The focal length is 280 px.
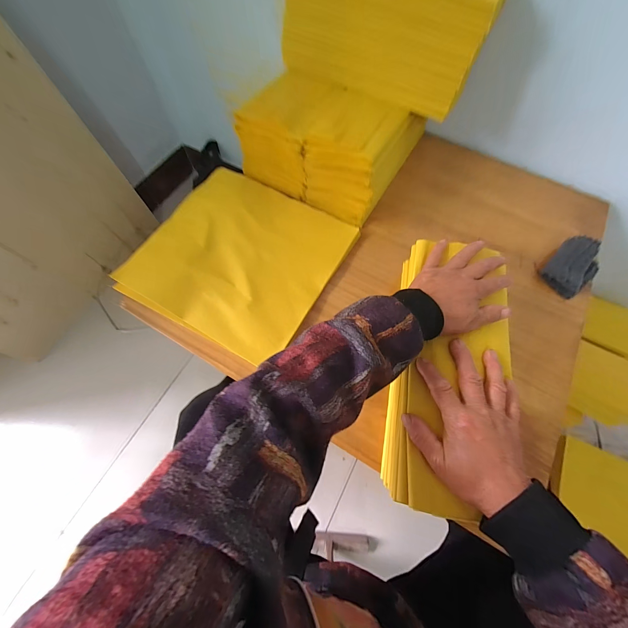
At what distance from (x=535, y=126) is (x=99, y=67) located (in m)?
1.416

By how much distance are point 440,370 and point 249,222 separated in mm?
394

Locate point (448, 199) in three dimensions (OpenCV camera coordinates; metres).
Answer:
(0.265, -0.226, 0.547)

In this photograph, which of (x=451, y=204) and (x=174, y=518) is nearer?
(x=174, y=518)

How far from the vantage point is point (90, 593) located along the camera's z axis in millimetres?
112

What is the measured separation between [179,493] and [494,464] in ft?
0.839

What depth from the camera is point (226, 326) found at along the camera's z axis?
1.401 ft

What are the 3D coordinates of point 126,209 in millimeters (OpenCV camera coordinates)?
(-638, -354, 939)

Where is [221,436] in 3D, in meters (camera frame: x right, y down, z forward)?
(-0.058, 0.076, 0.173)

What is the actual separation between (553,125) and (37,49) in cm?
150.0

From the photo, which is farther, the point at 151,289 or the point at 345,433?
the point at 151,289

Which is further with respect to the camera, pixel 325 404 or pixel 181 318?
pixel 181 318

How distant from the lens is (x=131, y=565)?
12.0cm

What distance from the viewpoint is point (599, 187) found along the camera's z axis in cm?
89.8

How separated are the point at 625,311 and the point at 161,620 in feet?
3.180

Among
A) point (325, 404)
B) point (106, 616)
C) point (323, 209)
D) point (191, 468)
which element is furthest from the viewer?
point (323, 209)

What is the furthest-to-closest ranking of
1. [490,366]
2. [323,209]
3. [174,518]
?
[323,209], [490,366], [174,518]

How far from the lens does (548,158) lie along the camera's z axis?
3.137 ft

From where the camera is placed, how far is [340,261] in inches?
18.96

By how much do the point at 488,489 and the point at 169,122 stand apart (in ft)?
4.410

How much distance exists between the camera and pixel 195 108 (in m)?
1.059

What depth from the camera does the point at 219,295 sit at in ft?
1.453

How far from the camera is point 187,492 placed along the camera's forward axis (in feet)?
0.473
